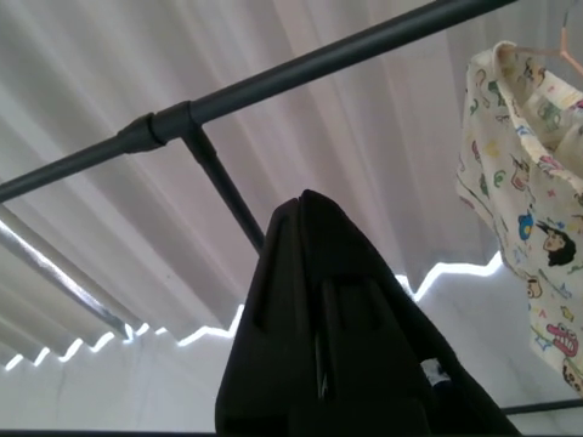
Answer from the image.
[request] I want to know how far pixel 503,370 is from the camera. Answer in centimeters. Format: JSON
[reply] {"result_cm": 117.2}
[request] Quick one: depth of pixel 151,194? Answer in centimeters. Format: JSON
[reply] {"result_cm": 116.0}
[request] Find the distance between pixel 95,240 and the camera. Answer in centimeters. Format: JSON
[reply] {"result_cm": 127.4}
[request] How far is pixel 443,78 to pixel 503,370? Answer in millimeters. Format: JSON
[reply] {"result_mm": 847}
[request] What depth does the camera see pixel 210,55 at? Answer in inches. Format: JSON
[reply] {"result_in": 35.5}
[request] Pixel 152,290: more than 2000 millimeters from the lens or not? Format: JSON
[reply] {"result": false}
